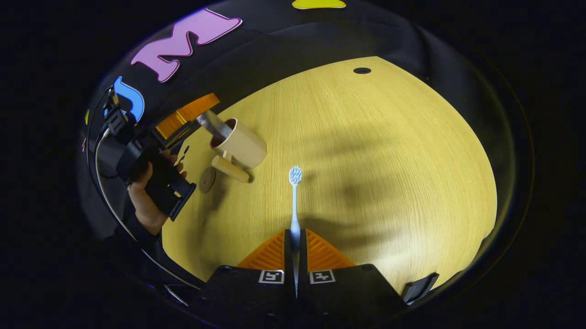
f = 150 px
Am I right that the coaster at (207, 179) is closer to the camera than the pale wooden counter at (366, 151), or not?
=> No
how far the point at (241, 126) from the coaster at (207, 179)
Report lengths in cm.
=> ~23.7 centimetres
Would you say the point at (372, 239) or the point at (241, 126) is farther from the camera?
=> The point at (241, 126)
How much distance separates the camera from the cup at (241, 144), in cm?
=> ~25.1 centimetres
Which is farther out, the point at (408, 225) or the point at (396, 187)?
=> The point at (396, 187)
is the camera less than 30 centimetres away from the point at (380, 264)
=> Yes
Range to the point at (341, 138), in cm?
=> ~23.8 centimetres
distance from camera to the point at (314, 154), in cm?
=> ~24.9 centimetres
